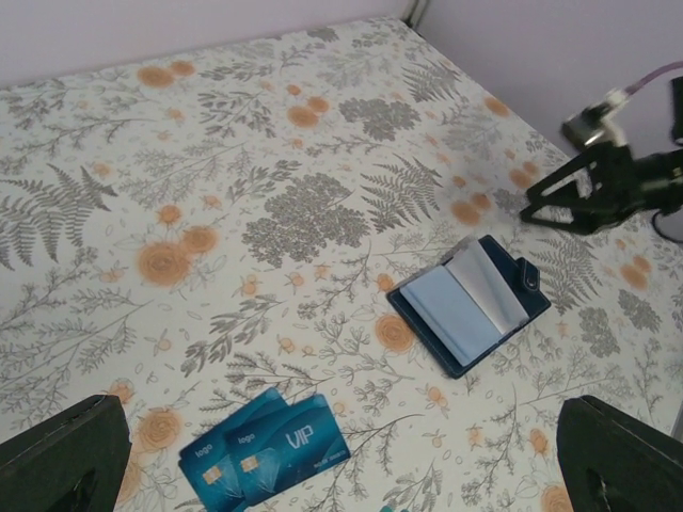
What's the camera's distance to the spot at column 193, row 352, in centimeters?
The camera is 36.7 cm from the spot at column 193, row 352.
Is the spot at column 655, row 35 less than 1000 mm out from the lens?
Yep.
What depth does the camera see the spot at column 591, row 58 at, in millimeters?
The camera is 735 mm from the spot at column 591, row 58.
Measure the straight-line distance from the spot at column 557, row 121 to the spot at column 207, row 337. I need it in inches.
I'd say 28.4 in.
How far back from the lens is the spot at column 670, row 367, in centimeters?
The depth is 53.9 cm.
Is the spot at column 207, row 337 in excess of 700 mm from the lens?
Nope.
